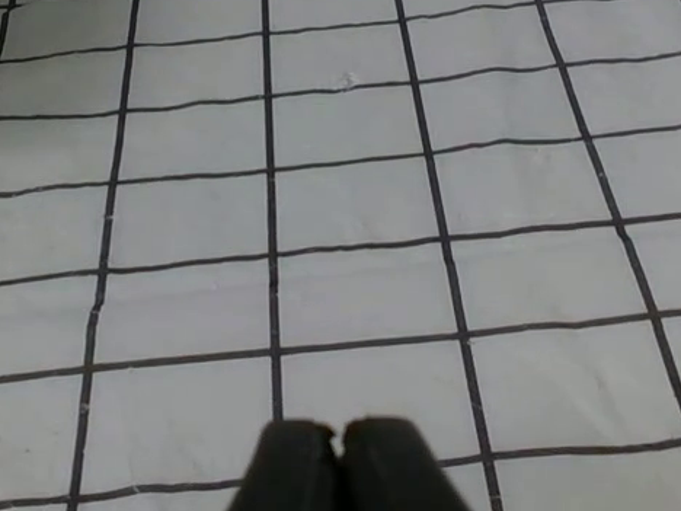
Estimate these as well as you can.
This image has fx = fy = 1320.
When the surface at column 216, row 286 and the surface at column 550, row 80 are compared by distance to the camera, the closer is the surface at column 216, row 286.
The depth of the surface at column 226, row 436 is 32.0 cm.
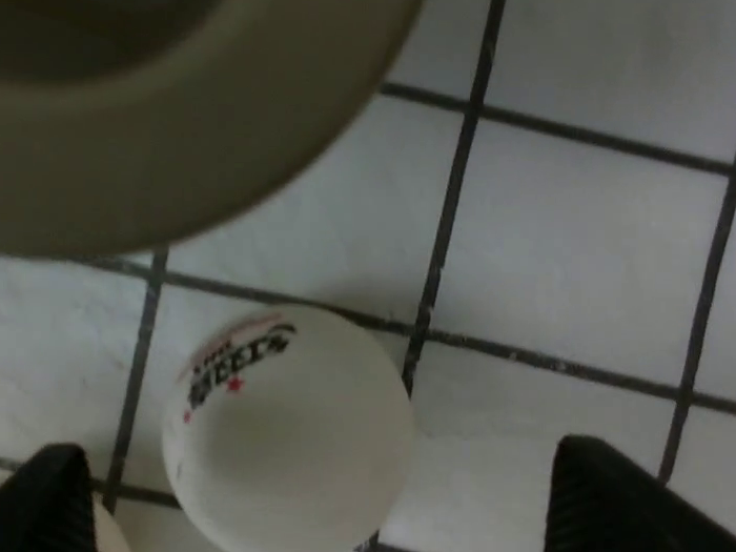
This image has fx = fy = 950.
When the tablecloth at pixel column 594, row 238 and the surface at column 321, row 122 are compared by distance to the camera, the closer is the surface at column 321, row 122.
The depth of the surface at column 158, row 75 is 7.9 cm.
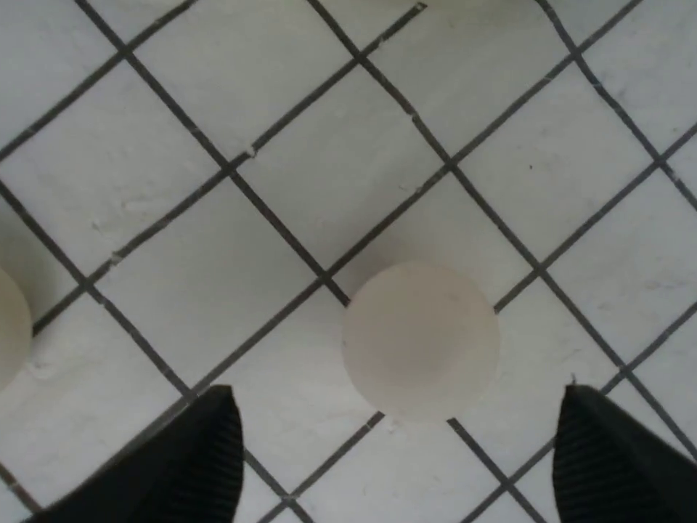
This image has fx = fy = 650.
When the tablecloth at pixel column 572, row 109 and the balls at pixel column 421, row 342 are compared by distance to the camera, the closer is the balls.
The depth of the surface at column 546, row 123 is 18.6 cm.
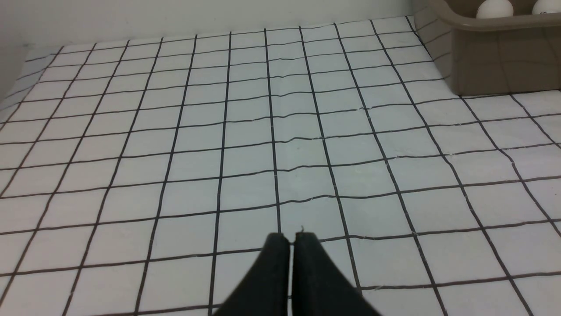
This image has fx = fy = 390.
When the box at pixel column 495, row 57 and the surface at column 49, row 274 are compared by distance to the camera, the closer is the surface at column 49, row 274.
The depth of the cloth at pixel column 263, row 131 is 37.7 cm.
